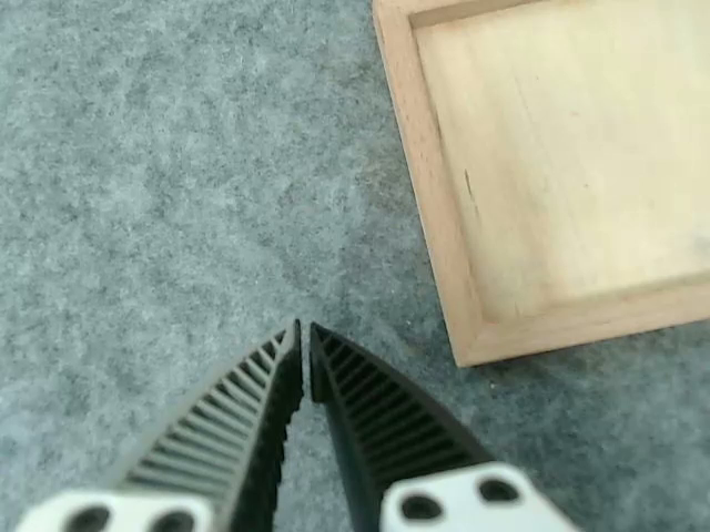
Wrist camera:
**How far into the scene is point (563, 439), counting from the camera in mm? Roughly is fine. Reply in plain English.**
It's roughly 127 mm from the lens.

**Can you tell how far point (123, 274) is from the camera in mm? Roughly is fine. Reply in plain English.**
Close to 149 mm.

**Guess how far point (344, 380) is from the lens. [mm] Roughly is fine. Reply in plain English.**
103 mm, roughly.

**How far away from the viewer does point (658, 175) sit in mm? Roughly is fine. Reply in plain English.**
About 138 mm from the camera.

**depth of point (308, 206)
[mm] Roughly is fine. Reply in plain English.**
I'd say 147 mm.

